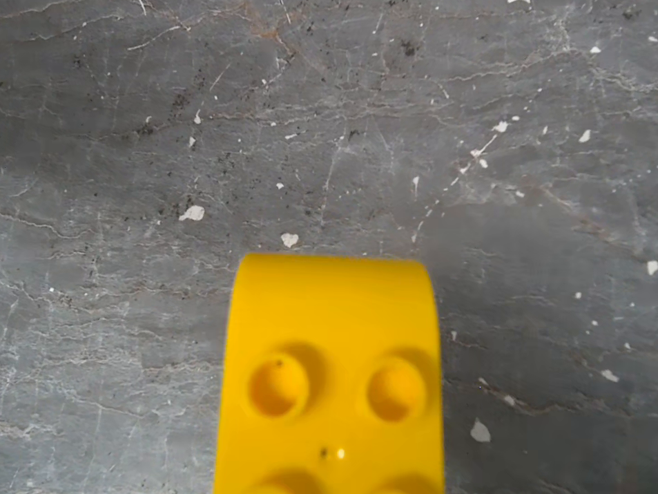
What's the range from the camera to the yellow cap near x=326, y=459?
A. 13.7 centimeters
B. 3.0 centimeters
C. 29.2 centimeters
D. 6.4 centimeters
D
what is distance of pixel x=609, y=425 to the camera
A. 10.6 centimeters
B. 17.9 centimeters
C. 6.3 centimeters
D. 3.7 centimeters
B
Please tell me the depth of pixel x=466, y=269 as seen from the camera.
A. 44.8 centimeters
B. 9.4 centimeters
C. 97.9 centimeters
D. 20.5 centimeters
D
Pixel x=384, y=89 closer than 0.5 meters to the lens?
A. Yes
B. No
A
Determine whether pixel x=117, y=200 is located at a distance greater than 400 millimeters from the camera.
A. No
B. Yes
A
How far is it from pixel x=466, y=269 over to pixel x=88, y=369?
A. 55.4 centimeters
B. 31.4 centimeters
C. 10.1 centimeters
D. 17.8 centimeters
D
